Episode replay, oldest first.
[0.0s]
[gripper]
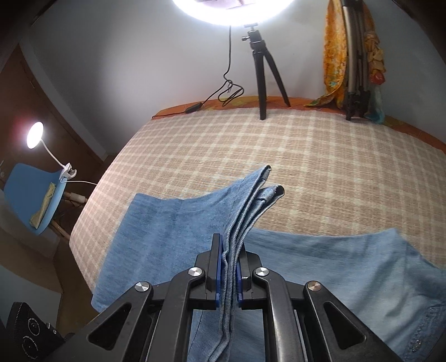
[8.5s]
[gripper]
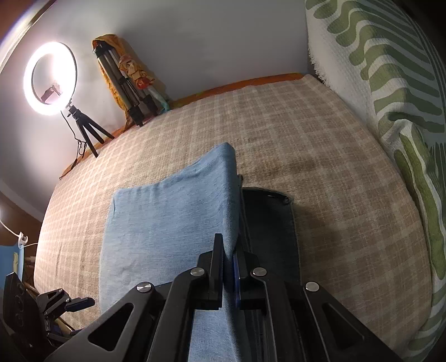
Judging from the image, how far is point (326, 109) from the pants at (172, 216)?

Estimated: 0.329 m.

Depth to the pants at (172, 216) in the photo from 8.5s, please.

0.177 m, roughly.

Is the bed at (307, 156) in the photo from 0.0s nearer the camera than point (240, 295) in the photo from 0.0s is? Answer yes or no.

no

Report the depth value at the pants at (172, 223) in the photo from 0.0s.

Approximately 0.229 m.

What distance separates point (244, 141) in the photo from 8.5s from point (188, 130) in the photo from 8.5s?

That's roughly 0.134 m.

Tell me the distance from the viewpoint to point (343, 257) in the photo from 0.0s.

It's about 0.159 m away.

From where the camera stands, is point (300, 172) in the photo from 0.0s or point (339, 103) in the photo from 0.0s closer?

It looks like point (300, 172) in the photo from 0.0s is nearer.

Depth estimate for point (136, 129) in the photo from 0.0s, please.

It's about 0.828 m away.

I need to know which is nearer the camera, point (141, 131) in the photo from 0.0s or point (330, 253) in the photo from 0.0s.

Looks like point (330, 253) in the photo from 0.0s.

